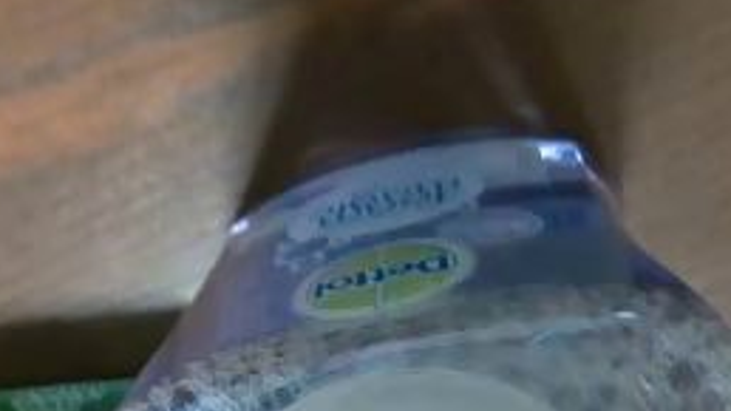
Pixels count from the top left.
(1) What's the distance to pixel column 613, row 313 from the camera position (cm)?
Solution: The depth is 11.2 cm.
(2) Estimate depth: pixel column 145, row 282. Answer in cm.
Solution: 20.7 cm or so.
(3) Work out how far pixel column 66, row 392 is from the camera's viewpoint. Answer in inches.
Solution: Roughly 8.3 in.
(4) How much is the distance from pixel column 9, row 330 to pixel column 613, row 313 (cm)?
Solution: My estimate is 15.0 cm.
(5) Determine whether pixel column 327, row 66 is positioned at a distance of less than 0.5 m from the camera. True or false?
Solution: true
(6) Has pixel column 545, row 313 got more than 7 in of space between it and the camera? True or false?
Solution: false
